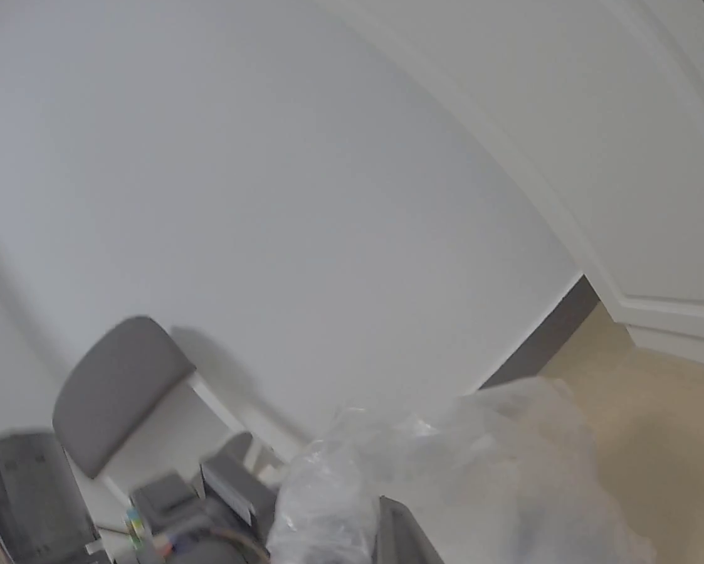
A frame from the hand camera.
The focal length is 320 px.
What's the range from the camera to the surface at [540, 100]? The camera is 33.7 cm from the surface at [540, 100].
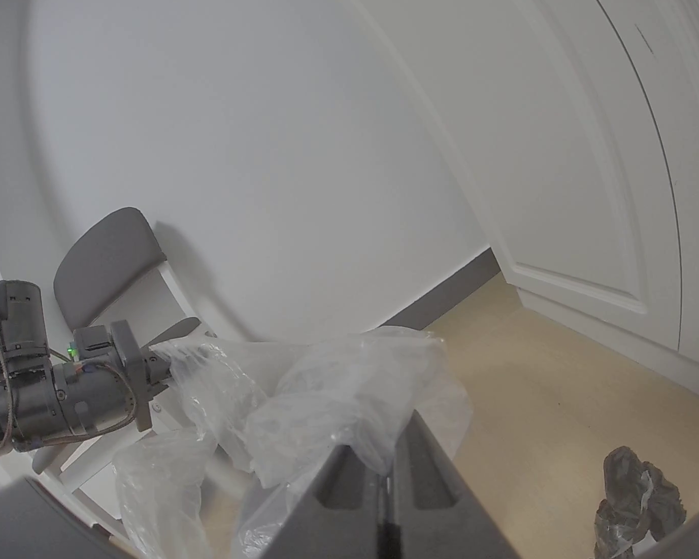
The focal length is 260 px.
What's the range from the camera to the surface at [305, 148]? The camera is 64.9 cm from the surface at [305, 148].
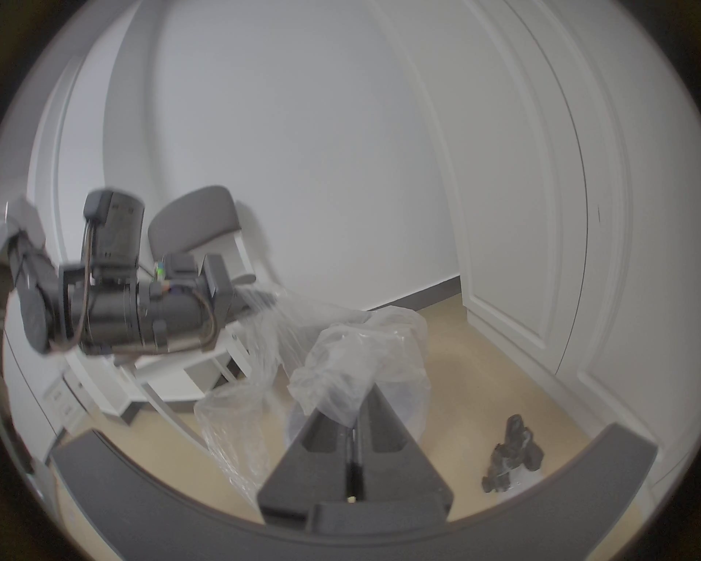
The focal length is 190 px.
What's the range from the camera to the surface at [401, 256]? The camera is 77.6 cm from the surface at [401, 256].
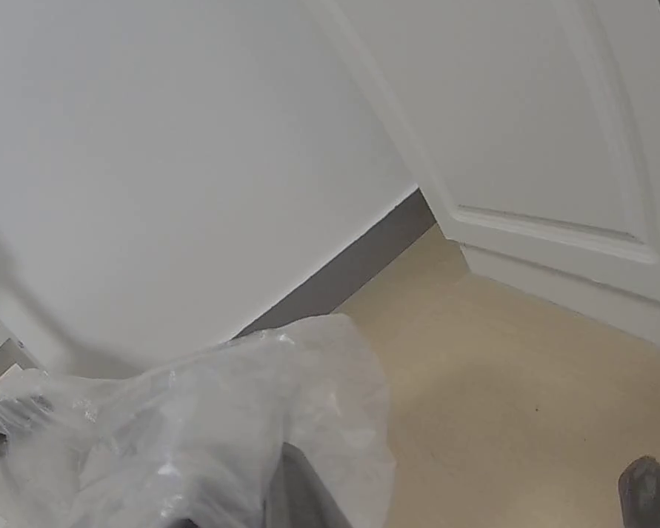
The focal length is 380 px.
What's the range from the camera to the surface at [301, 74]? The camera is 68.7 cm from the surface at [301, 74].
